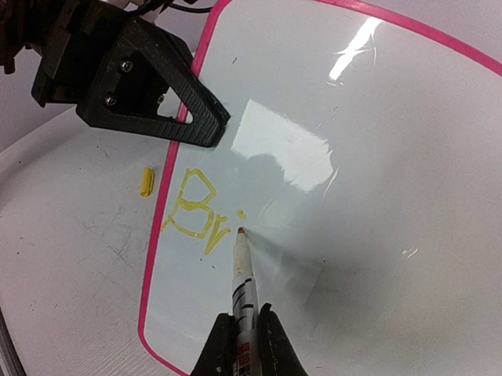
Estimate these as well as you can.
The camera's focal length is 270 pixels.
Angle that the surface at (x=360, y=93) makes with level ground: 55°
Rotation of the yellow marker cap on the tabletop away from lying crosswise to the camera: 85°
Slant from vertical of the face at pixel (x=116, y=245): 90°
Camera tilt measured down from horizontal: 51°
